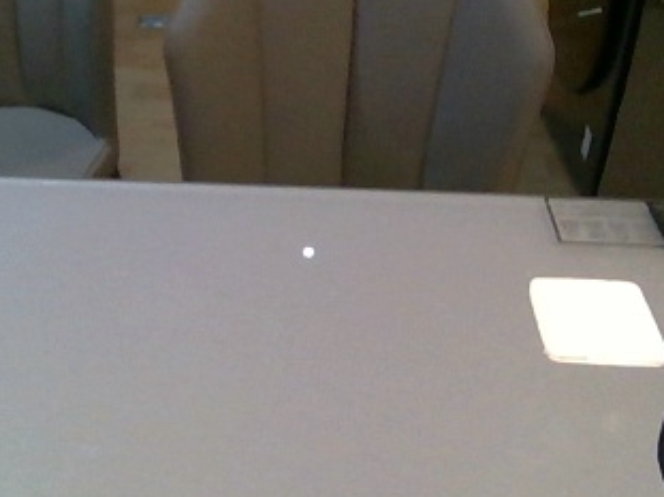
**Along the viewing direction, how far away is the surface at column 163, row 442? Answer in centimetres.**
Roughly 55.6 cm

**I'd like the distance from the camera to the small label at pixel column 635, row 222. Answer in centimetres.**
Roughly 81.6 cm

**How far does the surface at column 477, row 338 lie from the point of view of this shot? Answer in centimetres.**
Roughly 66.6 cm

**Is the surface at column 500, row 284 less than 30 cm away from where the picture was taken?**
No

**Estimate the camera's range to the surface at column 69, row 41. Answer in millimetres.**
Roughly 1233 mm

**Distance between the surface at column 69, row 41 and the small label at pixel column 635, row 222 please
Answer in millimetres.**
Roughly 840 mm

